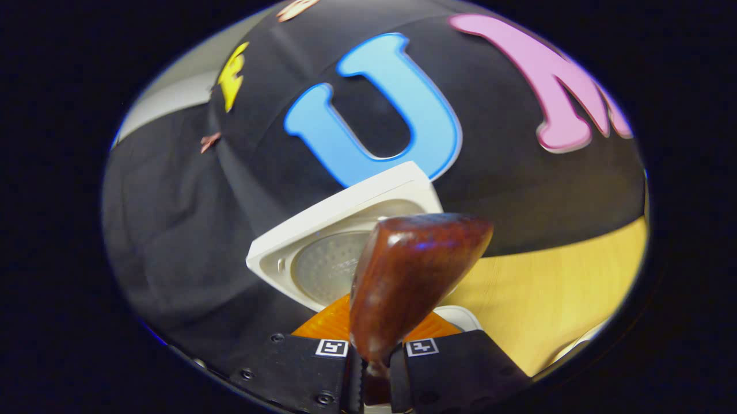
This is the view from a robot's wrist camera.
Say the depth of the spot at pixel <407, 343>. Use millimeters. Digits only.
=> 65
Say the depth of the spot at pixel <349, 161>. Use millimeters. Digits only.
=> 252
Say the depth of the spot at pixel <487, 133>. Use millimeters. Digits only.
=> 204
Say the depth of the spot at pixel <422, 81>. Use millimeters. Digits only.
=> 183
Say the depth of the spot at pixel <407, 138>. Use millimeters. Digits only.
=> 240
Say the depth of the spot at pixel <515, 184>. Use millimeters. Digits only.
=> 237
